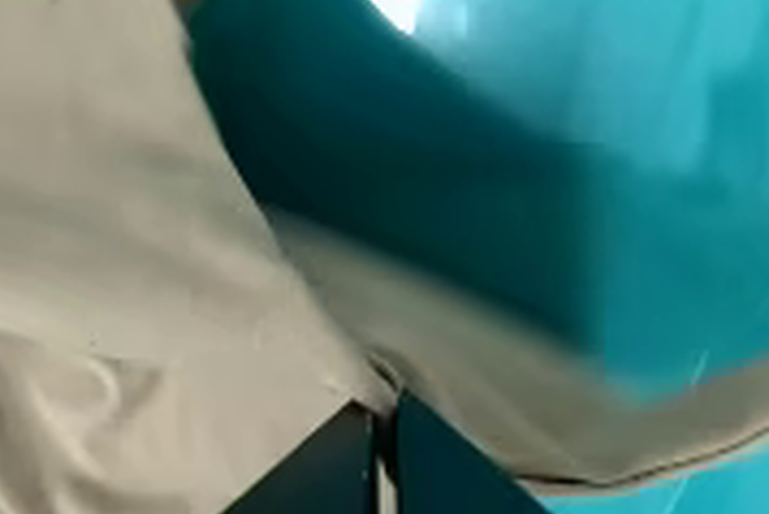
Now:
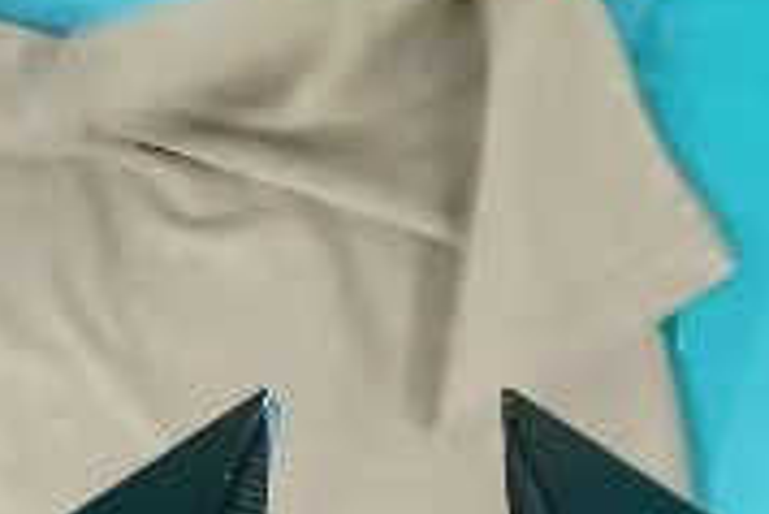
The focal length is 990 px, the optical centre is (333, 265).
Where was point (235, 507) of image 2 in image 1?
on the gripper
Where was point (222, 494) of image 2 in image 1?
on the gripper
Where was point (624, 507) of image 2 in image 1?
on the gripper
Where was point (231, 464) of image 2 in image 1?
on the gripper
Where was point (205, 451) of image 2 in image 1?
on the gripper
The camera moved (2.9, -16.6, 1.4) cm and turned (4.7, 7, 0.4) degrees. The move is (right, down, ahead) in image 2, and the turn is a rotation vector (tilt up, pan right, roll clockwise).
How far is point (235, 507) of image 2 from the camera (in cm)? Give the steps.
Same point in image 1: it moves with the camera, so can't triangulate
Depth ≈ 13.8 cm
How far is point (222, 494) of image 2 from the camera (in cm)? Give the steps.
Same point in image 1: it moves with the camera, so can't triangulate
Depth ≈ 13.0 cm
